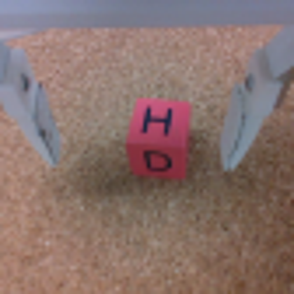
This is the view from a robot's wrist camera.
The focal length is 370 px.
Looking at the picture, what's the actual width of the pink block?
Approx. 3.4 centimetres
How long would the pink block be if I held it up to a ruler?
Approx. 4.7 centimetres
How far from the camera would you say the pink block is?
Approx. 20.5 centimetres
